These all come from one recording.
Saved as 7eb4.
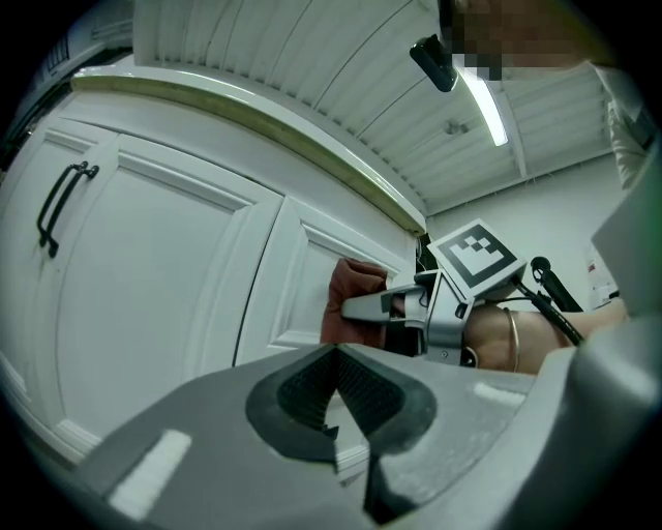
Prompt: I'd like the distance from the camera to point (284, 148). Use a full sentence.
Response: Point (284, 148) sits 8.7 inches from the camera.

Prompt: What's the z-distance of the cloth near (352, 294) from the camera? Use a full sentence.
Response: From the lens, the cloth near (352, 294) is about 7.2 inches away.

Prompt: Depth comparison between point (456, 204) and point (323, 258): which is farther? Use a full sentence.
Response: Seen from the camera, of point (456, 204) and point (323, 258) the further one is point (456, 204).

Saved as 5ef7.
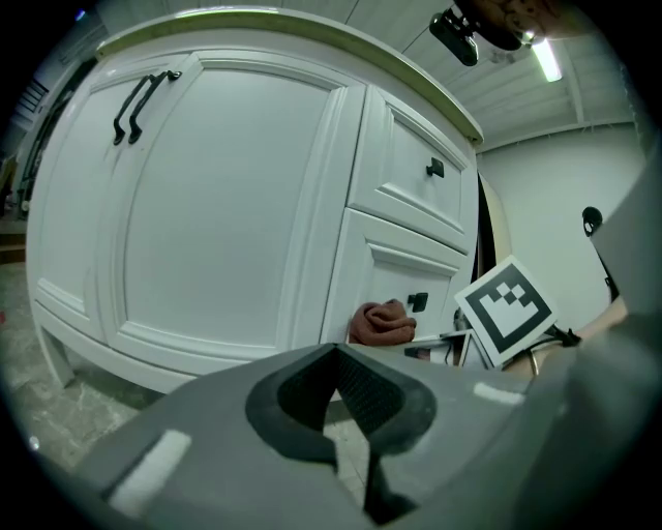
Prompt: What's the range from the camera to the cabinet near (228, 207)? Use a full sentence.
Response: The camera sees the cabinet near (228, 207) at a depth of 5.2 inches.

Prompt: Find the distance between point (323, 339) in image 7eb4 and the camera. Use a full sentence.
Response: Seen from the camera, point (323, 339) in image 7eb4 lies at a depth of 7.3 inches.

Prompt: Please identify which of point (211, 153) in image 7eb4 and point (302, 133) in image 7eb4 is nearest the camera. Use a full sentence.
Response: Between point (211, 153) in image 7eb4 and point (302, 133) in image 7eb4, the one more in the foreground is point (211, 153) in image 7eb4.

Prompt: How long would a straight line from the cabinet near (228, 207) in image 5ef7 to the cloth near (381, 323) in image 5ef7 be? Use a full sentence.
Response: A string stretched from the cabinet near (228, 207) in image 5ef7 to the cloth near (381, 323) in image 5ef7 would measure 7.9 inches.

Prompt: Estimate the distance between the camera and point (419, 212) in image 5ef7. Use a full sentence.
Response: Point (419, 212) in image 5ef7 is at a depth of 8.0 inches.

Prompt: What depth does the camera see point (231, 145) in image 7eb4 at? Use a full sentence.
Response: The distance between the lens and point (231, 145) in image 7eb4 is 6.7 inches.

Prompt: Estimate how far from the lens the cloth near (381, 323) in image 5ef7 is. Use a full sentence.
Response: The camera is separated from the cloth near (381, 323) in image 5ef7 by 6.4 inches.

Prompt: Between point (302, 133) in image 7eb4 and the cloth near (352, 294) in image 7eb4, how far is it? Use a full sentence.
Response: The distance separating the cloth near (352, 294) in image 7eb4 and point (302, 133) in image 7eb4 is roughly 10.0 inches.

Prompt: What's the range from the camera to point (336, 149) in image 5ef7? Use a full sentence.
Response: The depth at point (336, 149) in image 5ef7 is 6.2 inches.

